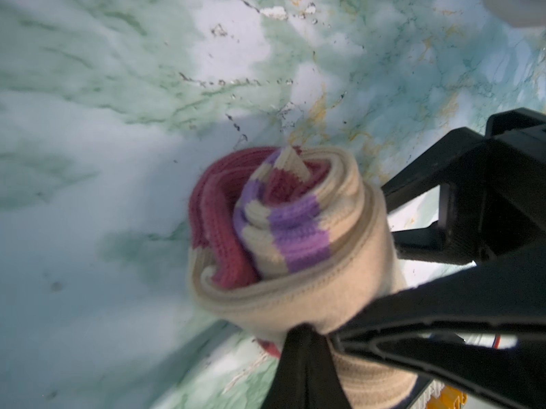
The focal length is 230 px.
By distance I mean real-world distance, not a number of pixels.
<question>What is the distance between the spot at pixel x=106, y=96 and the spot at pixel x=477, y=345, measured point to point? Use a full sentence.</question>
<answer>As the crow flies, the spot at pixel x=106, y=96 to the spot at pixel x=477, y=345 is 13.9 centimetres.</answer>
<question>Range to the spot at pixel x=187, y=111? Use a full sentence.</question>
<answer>The spot at pixel x=187, y=111 is at a depth of 7.9 centimetres.</answer>
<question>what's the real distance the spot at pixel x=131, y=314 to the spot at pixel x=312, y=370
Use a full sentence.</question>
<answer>The distance of the spot at pixel x=131, y=314 from the spot at pixel x=312, y=370 is about 6.2 centimetres.</answer>
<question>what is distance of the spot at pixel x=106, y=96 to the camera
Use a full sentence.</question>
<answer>Along the camera's viewing axis, the spot at pixel x=106, y=96 is 7.0 centimetres out.</answer>
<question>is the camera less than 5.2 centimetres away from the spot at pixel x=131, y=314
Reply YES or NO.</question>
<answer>NO</answer>
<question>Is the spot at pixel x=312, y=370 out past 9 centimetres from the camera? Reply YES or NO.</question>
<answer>NO</answer>
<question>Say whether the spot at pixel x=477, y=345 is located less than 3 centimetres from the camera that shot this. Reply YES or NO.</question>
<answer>NO</answer>
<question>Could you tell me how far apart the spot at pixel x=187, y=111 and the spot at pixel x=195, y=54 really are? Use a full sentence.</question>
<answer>The spot at pixel x=187, y=111 and the spot at pixel x=195, y=54 are 1.7 centimetres apart.</answer>
